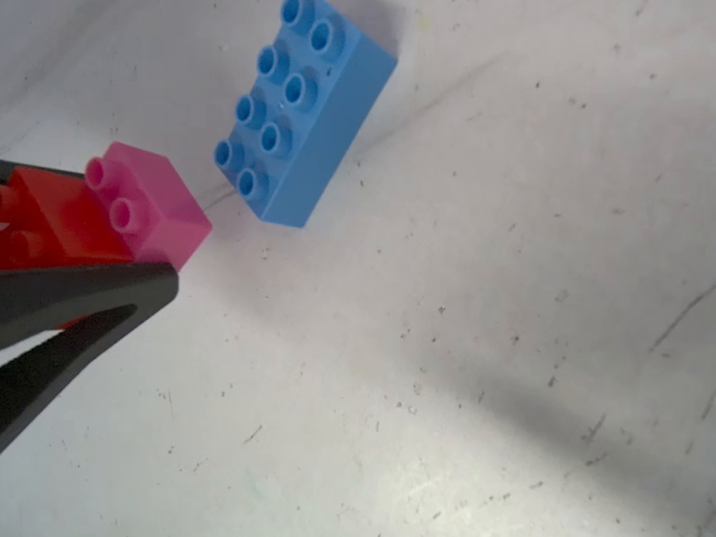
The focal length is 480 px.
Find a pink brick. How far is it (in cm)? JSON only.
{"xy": [136, 184], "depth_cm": 13.8}
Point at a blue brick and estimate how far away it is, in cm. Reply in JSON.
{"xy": [324, 70], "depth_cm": 14.2}
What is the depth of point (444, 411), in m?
0.14
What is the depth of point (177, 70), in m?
0.21
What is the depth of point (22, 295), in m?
0.12
